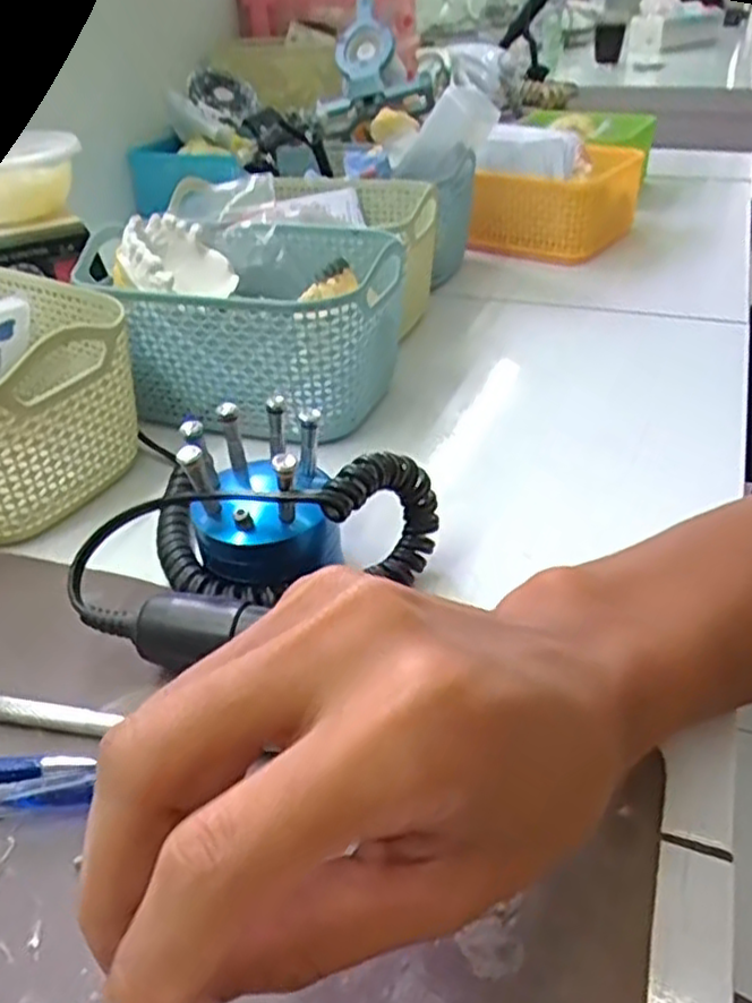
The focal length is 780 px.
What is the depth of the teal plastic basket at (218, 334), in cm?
44.6
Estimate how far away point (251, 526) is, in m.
0.289
